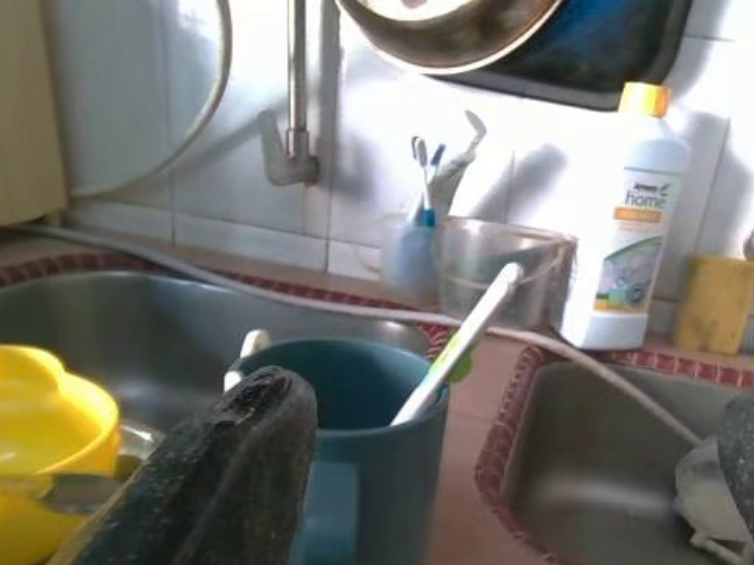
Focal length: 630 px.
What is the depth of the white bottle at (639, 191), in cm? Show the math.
Physical span ≈ 22.8 cm
Edge pixels: (592, 349), (670, 92)
Span in pixels = √((670 - 592)² + (349 - 92)²) = 269 px
Depth = focal length · physical span / span in pixels = 630 · 22.8 / 269 = 53.4 cm
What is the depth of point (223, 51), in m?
0.574
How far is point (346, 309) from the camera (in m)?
0.614
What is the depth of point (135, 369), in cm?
67.4
